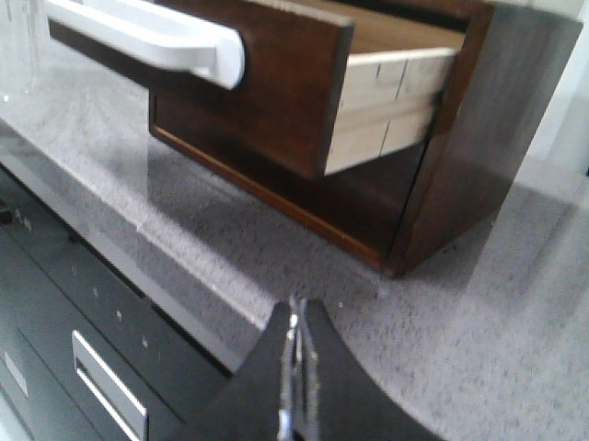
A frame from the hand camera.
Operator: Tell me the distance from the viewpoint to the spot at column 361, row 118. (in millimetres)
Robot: Looks like 238 millimetres.
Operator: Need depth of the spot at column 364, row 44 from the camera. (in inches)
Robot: Its depth is about 16.5 inches.
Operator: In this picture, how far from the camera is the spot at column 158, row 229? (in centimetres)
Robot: It's 36.8 centimetres away.
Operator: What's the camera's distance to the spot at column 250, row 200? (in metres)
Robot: Roughly 0.434 metres from the viewpoint.
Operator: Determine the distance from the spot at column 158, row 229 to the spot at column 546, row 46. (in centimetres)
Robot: Best guess: 34.9 centimetres.
